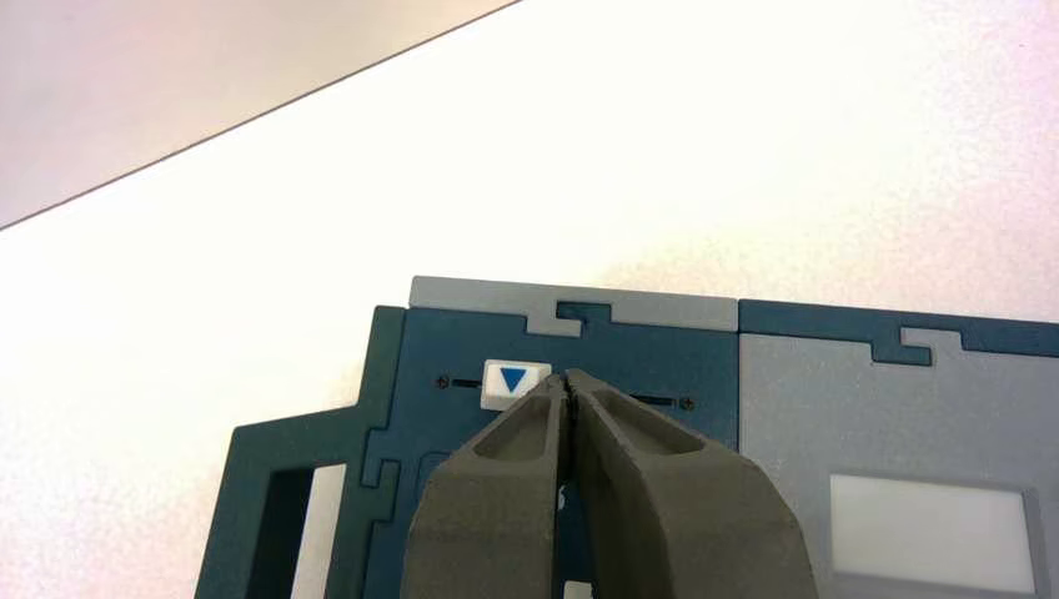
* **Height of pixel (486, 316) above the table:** 9.0cm
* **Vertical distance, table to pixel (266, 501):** 8.9cm
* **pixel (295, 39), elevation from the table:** 3.6cm
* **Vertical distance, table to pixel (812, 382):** 8.8cm
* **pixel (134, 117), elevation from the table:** 3.2cm
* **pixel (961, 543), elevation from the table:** 8.6cm
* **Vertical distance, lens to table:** 24.7cm
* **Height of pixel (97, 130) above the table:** 3.4cm
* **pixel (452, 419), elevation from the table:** 9.0cm
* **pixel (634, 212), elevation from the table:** 0.0cm
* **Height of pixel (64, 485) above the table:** 0.0cm
